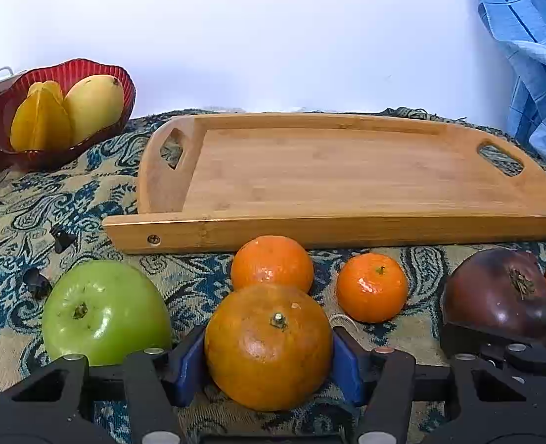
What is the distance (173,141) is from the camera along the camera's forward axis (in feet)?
1.150

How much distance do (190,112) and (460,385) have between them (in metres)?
0.561

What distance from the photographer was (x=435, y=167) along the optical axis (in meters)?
0.340

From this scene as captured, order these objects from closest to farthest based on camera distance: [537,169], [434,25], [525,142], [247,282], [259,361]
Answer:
[259,361]
[247,282]
[537,169]
[434,25]
[525,142]

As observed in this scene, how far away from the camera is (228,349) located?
0.127 meters

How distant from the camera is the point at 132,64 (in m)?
0.597

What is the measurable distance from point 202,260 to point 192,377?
4.37 inches

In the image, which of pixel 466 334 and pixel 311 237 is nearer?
pixel 466 334

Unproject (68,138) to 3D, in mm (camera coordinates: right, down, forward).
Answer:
(-242, -102, 382)

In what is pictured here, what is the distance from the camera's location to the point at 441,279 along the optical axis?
20.7 centimetres

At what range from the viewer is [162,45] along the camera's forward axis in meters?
0.589

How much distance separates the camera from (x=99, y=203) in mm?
273

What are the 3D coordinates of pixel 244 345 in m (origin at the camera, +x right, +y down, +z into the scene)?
(-0.010, 0.043, 0.125)

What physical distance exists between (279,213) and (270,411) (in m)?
0.116

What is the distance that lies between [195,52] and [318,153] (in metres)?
0.388

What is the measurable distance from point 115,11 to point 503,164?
64.9 cm

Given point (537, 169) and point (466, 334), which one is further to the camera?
point (537, 169)

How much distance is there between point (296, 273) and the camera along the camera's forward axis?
177mm

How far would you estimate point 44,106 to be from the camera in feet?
1.089

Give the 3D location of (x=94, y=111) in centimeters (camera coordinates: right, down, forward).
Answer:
(-20.9, -13.3, 38.4)

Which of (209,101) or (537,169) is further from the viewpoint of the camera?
(209,101)

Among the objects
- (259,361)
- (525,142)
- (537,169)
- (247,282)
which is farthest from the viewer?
(525,142)

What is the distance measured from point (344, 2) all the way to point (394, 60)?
15.0cm
